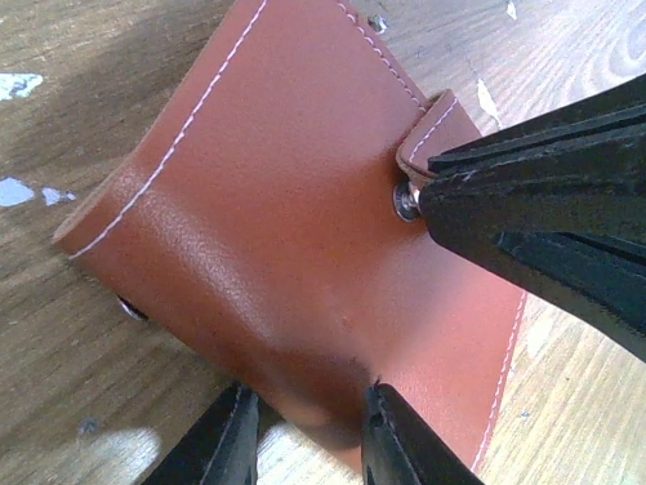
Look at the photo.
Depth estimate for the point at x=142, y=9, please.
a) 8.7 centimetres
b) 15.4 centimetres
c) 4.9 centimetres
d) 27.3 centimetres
a
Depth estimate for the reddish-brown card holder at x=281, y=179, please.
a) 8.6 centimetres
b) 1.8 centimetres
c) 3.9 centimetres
a
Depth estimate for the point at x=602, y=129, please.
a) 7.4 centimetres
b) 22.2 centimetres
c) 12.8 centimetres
a
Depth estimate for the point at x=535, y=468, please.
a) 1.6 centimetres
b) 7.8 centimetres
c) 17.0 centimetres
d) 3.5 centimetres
c
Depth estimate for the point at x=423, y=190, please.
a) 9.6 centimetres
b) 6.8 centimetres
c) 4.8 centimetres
a
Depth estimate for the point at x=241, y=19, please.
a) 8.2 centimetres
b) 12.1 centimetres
a
